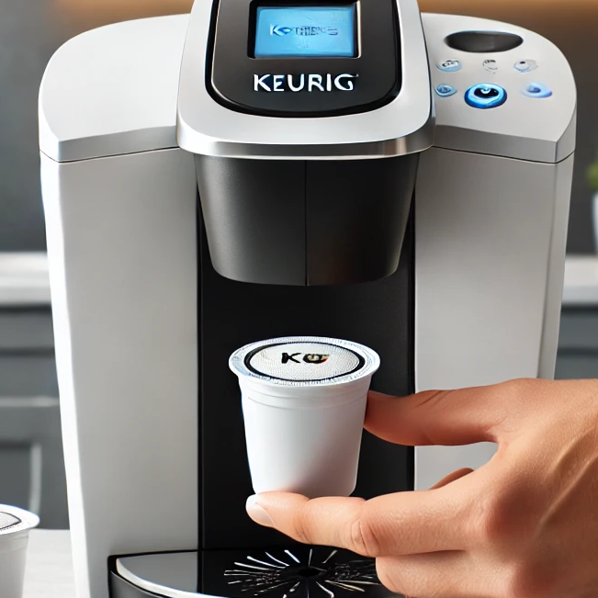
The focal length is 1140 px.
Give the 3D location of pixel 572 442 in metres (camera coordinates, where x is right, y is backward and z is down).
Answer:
(0.13, -0.53, 0.07)

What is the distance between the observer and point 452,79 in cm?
70

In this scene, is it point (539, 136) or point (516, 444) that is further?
point (539, 136)

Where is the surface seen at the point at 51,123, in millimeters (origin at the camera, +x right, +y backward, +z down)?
(-145, -668, -103)

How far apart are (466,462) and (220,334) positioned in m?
0.17

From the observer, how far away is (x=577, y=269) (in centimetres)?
215

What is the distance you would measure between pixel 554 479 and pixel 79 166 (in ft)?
1.07

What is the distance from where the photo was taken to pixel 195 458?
724 mm

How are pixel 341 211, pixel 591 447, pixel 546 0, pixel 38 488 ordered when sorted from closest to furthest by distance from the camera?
pixel 591 447 < pixel 341 211 < pixel 38 488 < pixel 546 0

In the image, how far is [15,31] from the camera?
2.42m

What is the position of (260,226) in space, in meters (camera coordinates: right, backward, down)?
(-0.02, -0.63, -0.04)

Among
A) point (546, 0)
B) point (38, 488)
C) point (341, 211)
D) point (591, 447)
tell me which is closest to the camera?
point (591, 447)

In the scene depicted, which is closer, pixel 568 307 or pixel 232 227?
pixel 232 227

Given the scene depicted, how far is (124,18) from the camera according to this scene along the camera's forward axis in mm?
2401

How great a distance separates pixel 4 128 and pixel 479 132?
6.26ft

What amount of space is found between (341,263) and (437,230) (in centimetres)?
9

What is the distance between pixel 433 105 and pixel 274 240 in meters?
0.12

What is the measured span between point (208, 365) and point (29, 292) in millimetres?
1147

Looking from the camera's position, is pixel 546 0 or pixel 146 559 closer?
pixel 146 559

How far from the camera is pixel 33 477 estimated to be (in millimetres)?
1873

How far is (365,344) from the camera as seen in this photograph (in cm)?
73

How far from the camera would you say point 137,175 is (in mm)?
679

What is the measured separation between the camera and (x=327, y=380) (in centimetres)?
57
